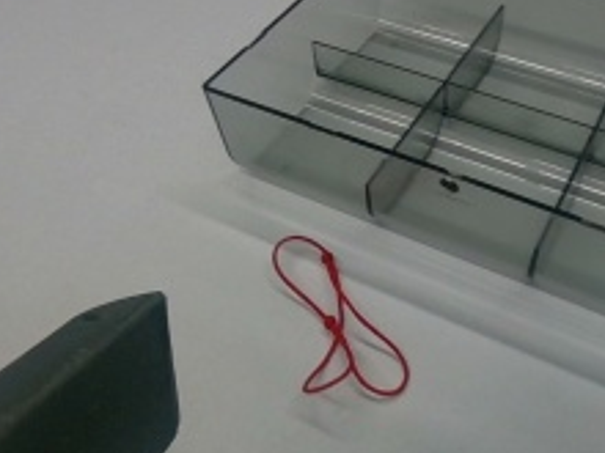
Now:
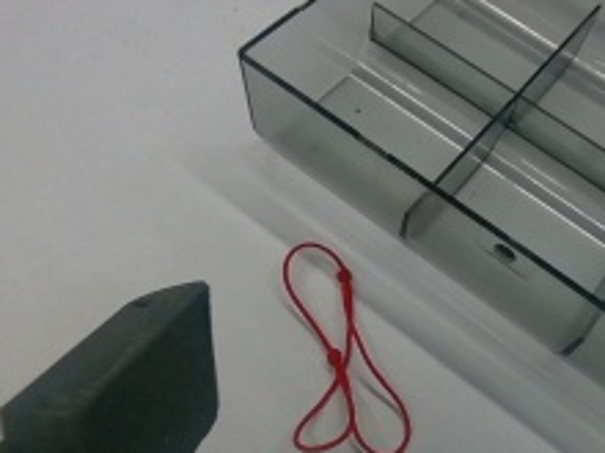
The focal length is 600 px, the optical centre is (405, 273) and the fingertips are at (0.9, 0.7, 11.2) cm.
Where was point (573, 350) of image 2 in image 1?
[535, 265]
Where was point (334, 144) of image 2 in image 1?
[303, 160]
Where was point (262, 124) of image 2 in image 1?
[238, 153]
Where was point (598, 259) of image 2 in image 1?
[550, 201]
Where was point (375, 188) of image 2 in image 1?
[342, 185]
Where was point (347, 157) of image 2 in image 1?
[316, 168]
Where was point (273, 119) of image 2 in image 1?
[248, 147]
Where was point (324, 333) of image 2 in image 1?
[318, 306]
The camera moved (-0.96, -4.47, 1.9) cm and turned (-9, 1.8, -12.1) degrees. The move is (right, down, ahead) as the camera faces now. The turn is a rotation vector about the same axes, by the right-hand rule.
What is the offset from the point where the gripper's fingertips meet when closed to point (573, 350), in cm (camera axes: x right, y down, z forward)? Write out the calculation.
Same point in image 1: (535, 265)
Lens distortion: small
Corrected for the turn = (535, 265) rotated by (9, -1.8, 12.1) degrees = (526, 197)
Shift in y = 197 - 350 = -153 px
Pixels from centre = 197 - 273 = -76 px
Depth = (focal length · move down - pixels from centre · move ahead) / shift = (600 · (-4.47) - (-76) · 1.9) / (-153) = (-2682 - (-144.4)) / (-153) = -2537.6 / (-153) = 16.6 cm
Right of the camera = (x - centre x) · depth / focal length = (573 - 405) · 16.6 / 600 = 4.6 cm
Down from the camera = (y - centre y) · depth / focal length = (350 - 273) · 16.6 / 600 = 2.1 cm
From the fingertips = (right, down, depth) - fingertips = (4.6, 2.1, 16.6) - (0.9, 0.7, 11.2) = (3.7, 1.4, 5.4) cm
Between the fingers? no
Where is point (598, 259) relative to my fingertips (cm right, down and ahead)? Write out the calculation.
Same point in image 1: (550, 201)
Lens distortion: small
Corrected for the turn = (550, 201) rotated by (9, -1.8, 12.1) degrees = (556, 136)
Shift in y = 136 - 259 = -123 px
Pixels from centre = 136 - 273 = -137 px
Depth = (focal length · move down - pixels from centre · move ahead) / shift = (600 · (-4.47) - (-137) · 1.9) / (-123) = (-2682 - (-260.3)) / (-123) = -2421.7 / (-123) = 19.7 cm
Right of the camera = (x - centre x) · depth / focal length = (598 - 405) · 19.7 / 600 = 6.3 cm
Down from the camera = (y - centre y) · depth / focal length = (259 - 273) · 19.7 / 600 = -0.5 cm
From the fingertips = (right, down, depth) - fingertips = (6.3, -0.5, 19.7) - (0.9, 0.7, 11.2) = (5.4, -1.2, 8.5) cm
Between the fingers? no
